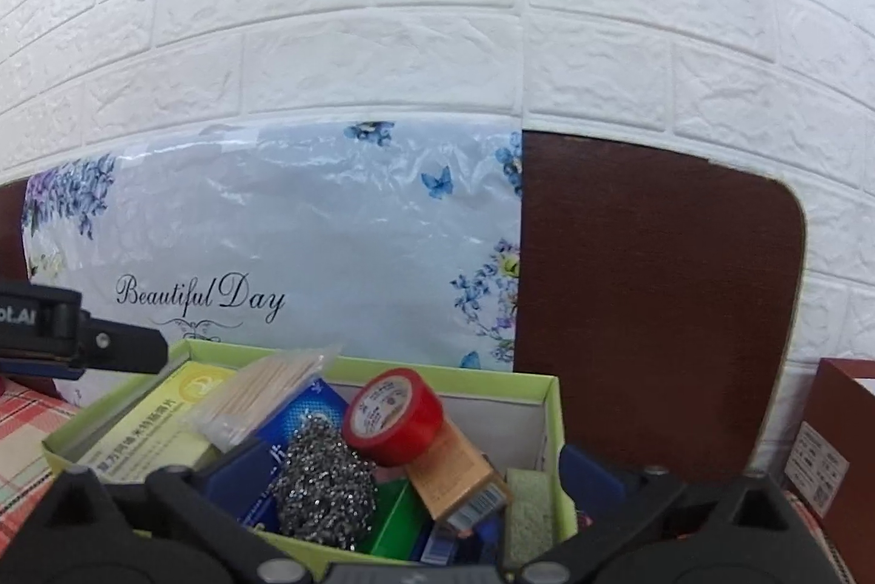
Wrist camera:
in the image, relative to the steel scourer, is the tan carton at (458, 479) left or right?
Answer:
right
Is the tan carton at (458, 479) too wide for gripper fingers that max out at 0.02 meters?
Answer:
yes
